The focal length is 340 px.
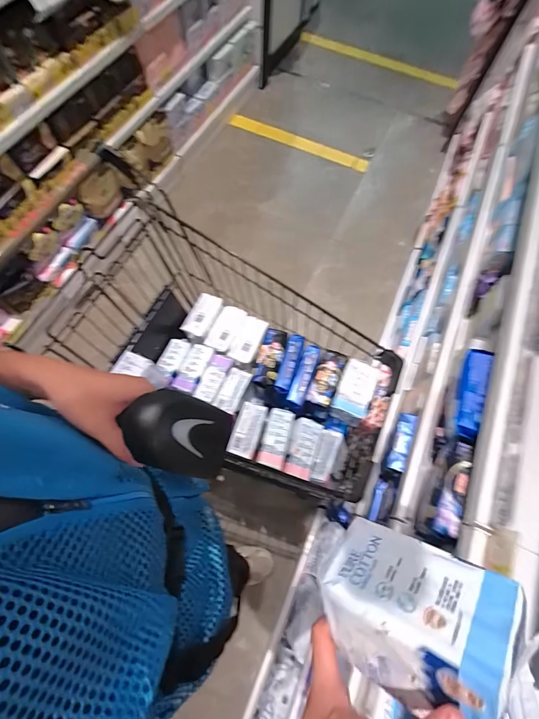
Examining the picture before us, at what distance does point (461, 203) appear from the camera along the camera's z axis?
1.424m

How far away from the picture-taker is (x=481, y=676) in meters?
0.188

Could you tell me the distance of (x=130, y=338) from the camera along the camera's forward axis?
0.768 metres

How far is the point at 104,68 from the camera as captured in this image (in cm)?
139.2

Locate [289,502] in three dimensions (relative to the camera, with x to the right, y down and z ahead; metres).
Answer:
(0.077, 0.553, 1.321)

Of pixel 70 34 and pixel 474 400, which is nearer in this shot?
pixel 474 400

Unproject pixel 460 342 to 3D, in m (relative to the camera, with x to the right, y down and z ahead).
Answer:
(0.450, -0.040, 0.807)

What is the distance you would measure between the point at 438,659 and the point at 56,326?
2.166 ft

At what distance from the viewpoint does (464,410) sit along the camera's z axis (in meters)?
0.564

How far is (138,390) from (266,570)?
43.43 inches

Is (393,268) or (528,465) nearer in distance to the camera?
(528,465)

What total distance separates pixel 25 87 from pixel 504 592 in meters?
1.633

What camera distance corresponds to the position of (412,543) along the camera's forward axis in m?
0.265

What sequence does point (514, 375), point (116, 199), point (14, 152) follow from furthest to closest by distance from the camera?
point (116, 199), point (14, 152), point (514, 375)

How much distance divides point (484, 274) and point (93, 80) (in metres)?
1.638

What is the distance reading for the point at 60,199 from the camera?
1.382 meters

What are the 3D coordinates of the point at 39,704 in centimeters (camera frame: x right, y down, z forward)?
(-12.1, 18.1, 18.0)

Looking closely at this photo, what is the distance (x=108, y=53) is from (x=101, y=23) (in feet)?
0.427

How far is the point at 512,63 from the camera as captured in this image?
5.259 feet

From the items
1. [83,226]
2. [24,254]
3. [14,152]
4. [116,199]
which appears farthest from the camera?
[116,199]

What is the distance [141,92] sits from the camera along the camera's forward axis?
1.602 metres

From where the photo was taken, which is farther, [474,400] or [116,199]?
[116,199]

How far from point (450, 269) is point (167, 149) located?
1539 millimetres
